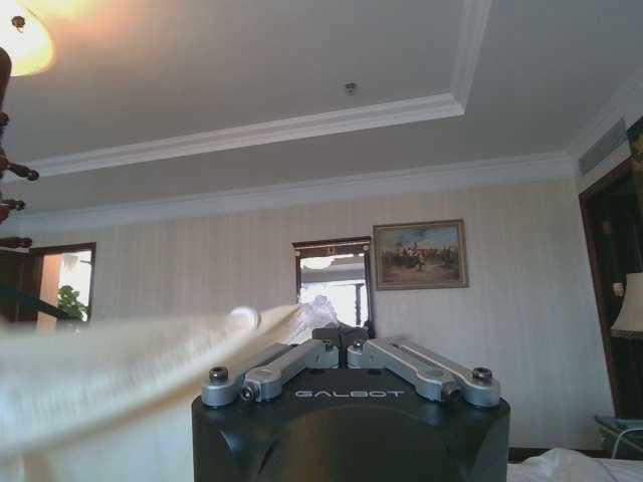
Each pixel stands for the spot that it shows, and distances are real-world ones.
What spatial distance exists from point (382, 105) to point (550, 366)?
2.47 m

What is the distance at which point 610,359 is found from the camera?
9.837 ft

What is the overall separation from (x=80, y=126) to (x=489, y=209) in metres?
3.42

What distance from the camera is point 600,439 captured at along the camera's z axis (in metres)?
2.98

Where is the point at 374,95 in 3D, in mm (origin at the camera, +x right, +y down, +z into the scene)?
(388, -1014, 2677)

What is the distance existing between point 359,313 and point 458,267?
974 millimetres

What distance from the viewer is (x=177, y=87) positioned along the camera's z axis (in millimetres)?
2492

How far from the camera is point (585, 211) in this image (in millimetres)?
3230

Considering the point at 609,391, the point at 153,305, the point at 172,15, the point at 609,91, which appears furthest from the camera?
the point at 153,305

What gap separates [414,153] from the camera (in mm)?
3335

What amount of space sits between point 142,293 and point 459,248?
3267mm

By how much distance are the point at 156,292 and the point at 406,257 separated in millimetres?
2620

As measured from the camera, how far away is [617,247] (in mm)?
3072

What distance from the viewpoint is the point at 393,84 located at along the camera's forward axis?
2.55m

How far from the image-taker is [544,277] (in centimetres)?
330.1

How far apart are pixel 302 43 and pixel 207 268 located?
8.487 feet

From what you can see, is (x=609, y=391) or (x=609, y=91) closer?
(x=609, y=91)

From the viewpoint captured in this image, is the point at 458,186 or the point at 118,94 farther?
the point at 458,186

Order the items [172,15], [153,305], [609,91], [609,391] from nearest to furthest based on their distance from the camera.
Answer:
[172,15] < [609,91] < [609,391] < [153,305]

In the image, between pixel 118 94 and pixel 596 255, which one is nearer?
pixel 118 94

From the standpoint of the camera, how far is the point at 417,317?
11.459 ft

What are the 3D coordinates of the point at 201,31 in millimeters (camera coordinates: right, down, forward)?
(-600, -1103, 2019)

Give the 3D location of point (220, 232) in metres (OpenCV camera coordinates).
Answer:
(-1.010, -0.124, 4.113)
